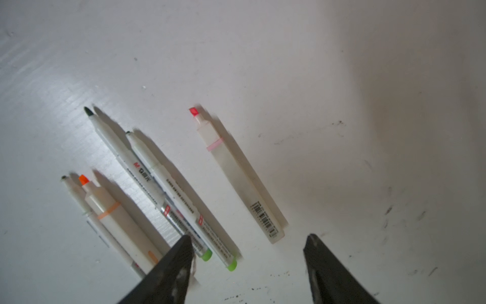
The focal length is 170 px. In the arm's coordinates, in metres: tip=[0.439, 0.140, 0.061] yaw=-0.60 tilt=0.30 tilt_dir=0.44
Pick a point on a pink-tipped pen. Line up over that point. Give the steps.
Pink-tipped pen: pixel (237, 178)
Spot straight below the gripper: (238, 198)
Error right in the image ≈ -0.001 m
Error up in the image ≈ 0.020 m
Image right, in the arm's axes = (cos(yaw), sin(yaw)) = (cos(-0.60), sin(-0.60)) = (0.825, -0.565)
Image up, in the arm's axes = (-sin(yaw), cos(yaw)) = (0.565, 0.825)
Move = error right × image right + error up × image up = -0.001 × (0.825, -0.565) + 0.020 × (0.565, 0.825) = (0.010, 0.017) m
Goal = tip + move = (0.439, 0.140) + (0.010, 0.017) = (0.449, 0.157) m
Distance to move = √(0.010² + 0.017²) = 0.01972 m
Already lined up (within 0.02 m)? 0.01972 < 0.02, so yes
